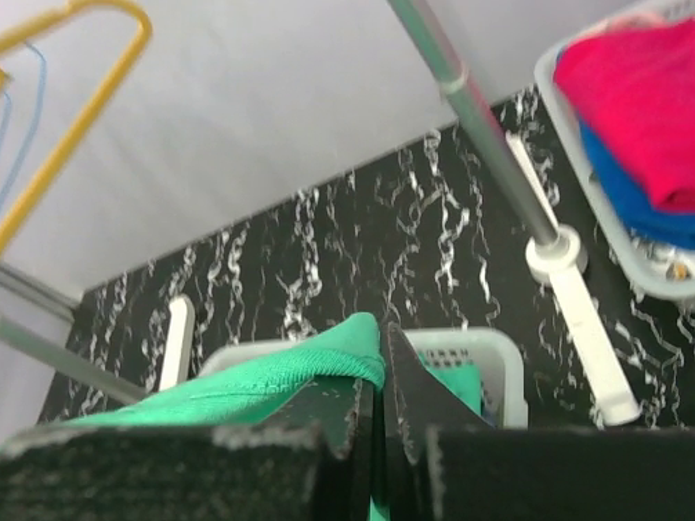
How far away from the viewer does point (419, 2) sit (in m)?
0.34

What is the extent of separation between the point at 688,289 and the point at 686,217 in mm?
52

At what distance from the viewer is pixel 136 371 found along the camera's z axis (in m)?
0.83

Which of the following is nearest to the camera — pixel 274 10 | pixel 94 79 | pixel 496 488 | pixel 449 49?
pixel 496 488

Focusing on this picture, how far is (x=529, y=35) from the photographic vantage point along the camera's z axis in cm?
67.5

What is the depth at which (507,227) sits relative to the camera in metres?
0.62

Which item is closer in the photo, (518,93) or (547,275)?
(547,275)

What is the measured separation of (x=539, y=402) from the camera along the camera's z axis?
0.48m

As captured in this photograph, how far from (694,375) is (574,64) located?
305mm

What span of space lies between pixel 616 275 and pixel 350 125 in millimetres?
428

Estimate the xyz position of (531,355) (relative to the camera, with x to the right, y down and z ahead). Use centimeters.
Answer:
(17.8, 9.2, 51.3)

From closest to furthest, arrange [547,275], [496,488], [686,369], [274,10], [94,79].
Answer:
[496,488] < [686,369] < [547,275] < [274,10] < [94,79]

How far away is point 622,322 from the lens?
0.48 m

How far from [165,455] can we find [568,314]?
1.681ft

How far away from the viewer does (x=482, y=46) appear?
0.69 meters

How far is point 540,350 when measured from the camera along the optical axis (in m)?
0.51

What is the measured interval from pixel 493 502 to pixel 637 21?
0.64 m

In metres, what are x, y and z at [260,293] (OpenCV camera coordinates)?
(-0.123, 0.047, 0.782)

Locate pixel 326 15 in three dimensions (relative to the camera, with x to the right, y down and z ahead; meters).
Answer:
(-0.024, -0.295, 0.657)

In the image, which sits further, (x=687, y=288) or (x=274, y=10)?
(x=274, y=10)

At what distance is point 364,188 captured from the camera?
796 mm

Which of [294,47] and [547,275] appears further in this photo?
[294,47]

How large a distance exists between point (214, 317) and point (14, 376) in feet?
1.35
